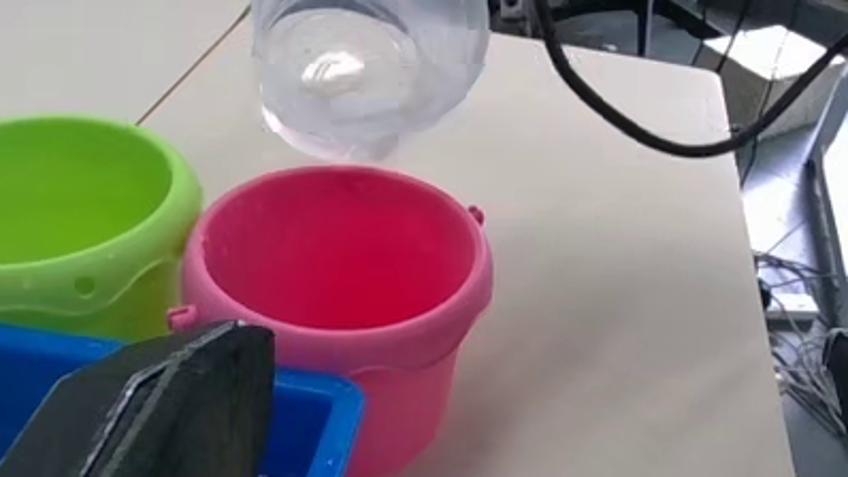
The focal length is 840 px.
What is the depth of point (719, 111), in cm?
56.7
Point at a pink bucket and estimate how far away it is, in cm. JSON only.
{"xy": [267, 243], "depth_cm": 31.0}
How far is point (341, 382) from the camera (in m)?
0.246
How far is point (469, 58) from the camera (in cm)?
29.4
